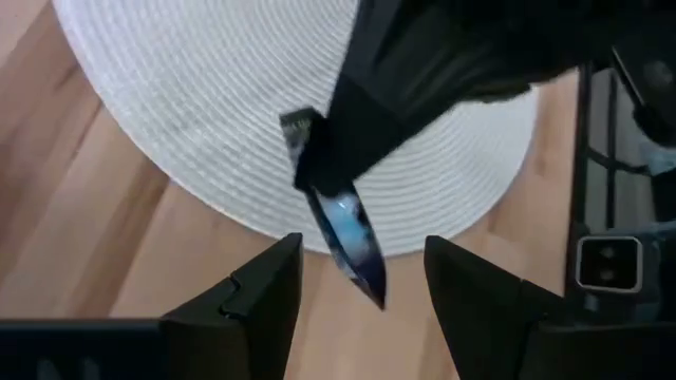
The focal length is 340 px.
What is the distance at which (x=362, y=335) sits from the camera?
8.34 inches

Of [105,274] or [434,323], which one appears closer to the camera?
[105,274]

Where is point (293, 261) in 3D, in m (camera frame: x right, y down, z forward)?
(-0.012, 0.017, 0.086)

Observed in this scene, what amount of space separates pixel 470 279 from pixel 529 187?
10.12 inches

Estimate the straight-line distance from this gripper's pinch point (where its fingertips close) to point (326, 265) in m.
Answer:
0.106

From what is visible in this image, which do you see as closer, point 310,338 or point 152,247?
point 152,247

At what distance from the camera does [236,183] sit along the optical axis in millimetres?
196

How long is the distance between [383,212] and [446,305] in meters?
0.142

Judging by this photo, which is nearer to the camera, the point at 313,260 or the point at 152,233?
the point at 152,233

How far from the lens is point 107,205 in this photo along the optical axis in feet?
0.557

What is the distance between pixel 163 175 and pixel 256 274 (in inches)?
5.32

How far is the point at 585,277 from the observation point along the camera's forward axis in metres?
0.280

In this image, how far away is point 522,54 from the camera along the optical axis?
8.3 centimetres

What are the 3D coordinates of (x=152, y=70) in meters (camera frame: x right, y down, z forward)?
(-0.105, -0.068, 0.189)

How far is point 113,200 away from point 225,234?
58 millimetres

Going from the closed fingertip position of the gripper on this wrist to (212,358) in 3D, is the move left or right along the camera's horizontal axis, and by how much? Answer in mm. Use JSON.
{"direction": "left", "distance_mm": 27}

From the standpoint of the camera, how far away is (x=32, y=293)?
0.152m

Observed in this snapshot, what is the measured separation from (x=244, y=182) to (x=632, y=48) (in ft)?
0.590

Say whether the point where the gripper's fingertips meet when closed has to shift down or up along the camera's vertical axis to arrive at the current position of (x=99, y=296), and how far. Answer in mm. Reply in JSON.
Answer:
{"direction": "down", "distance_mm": 30}

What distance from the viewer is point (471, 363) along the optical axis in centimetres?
7.9

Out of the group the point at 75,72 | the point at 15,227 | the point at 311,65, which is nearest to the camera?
the point at 15,227

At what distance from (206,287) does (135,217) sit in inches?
2.00

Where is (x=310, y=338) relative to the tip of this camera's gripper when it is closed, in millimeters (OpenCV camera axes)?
(-28, 66, 89)

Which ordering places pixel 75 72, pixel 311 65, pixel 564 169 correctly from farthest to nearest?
pixel 564 169 > pixel 311 65 > pixel 75 72

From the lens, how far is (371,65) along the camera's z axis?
9.8cm

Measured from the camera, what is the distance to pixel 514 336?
64mm

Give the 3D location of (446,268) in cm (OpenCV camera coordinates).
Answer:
(2.8, 2.0, 9.1)
